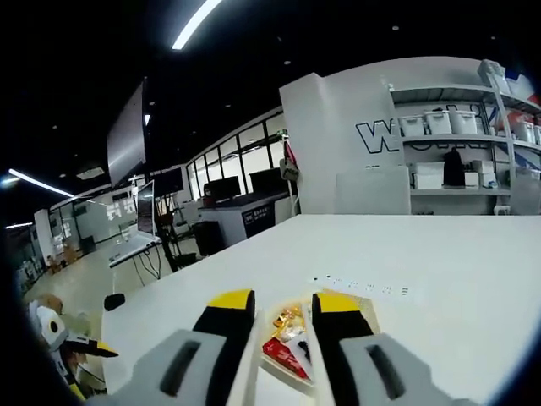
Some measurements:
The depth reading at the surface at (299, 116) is 2.33 metres.
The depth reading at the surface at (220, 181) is 2.91 metres.
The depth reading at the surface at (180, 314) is 0.34 metres.
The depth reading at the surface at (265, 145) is 3.57 metres.
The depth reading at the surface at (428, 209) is 1.64 metres.
